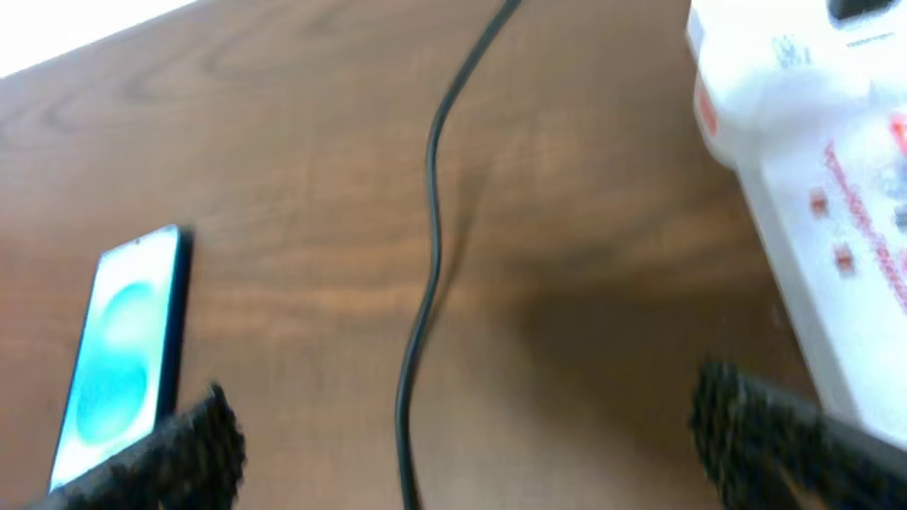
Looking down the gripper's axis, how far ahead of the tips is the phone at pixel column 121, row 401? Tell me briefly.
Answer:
Close to 4.9 in.
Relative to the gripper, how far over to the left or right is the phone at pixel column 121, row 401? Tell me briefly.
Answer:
Just about 7.3 in to the left.
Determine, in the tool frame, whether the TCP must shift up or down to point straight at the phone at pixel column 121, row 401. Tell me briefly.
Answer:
Move down.
